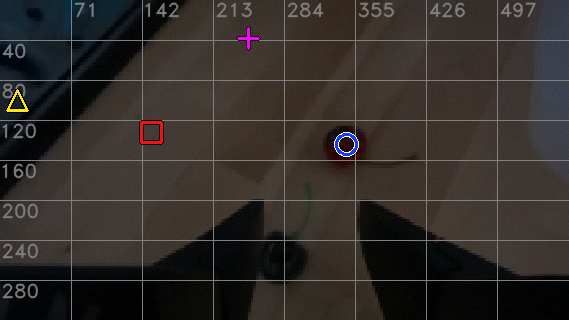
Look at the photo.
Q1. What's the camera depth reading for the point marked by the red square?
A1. 17.3 cm

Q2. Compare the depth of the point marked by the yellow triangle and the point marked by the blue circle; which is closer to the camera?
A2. the point marked by the blue circle

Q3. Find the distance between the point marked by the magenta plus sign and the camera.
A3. 19.7 cm

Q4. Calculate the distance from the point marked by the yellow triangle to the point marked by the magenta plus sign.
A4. 15.2 cm

